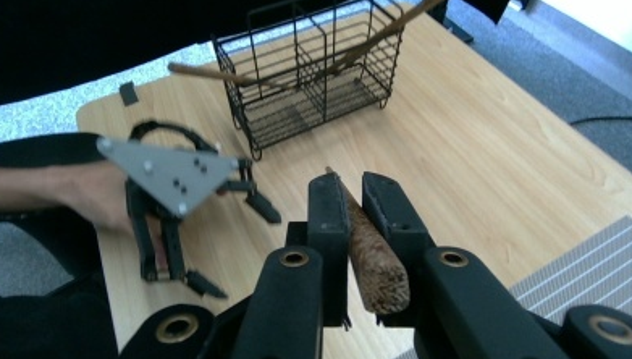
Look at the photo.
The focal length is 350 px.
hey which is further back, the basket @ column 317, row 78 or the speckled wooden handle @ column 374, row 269 The basket, by depth.
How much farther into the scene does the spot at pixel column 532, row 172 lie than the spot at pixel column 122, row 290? 3 in, approximately.
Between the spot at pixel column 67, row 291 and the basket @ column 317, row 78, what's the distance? I get 19 in.
